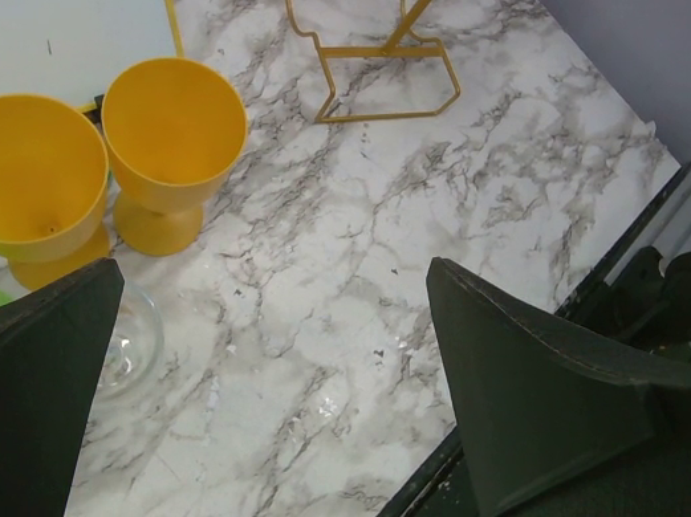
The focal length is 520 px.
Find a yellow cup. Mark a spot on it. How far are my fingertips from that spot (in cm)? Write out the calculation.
Where the fingertips would meet: pixel (273, 271), depth ~ 14.9 cm
Yellow cup: pixel (174, 118), depth ~ 35.4 cm
Forward = object depth - fingertip depth = 35.4 - 14.9 = 20.5 cm
Right of the fingertips ~ -7.7 cm
Down from the fingertips ~ -7.8 cm
Total distance = sqrt(forward**2 + right**2 + down**2) = sqrt(20.5**2 + (-7.7)**2 + (-7.8)**2) = 23.2 cm
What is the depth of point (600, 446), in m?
0.066
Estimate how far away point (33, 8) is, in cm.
37.6
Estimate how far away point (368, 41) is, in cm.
59.2
